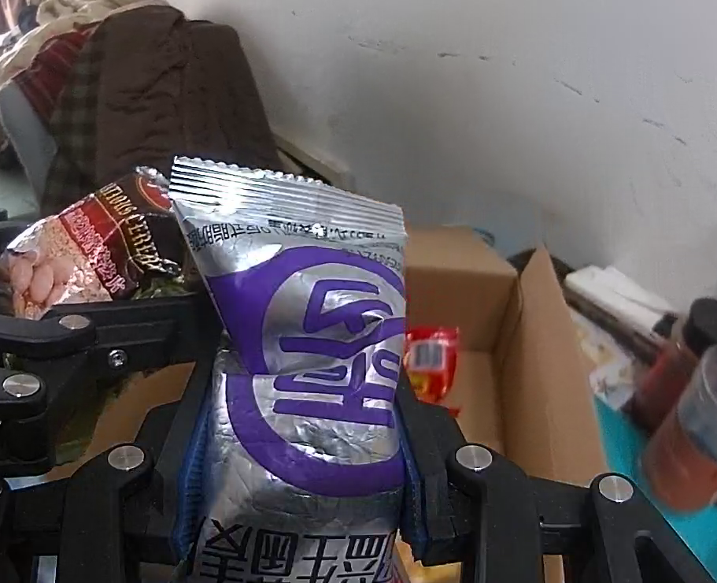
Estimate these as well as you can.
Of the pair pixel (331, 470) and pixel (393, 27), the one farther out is pixel (393, 27).
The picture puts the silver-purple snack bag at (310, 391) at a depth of 89 mm.
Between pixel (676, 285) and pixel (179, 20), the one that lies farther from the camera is pixel (179, 20).
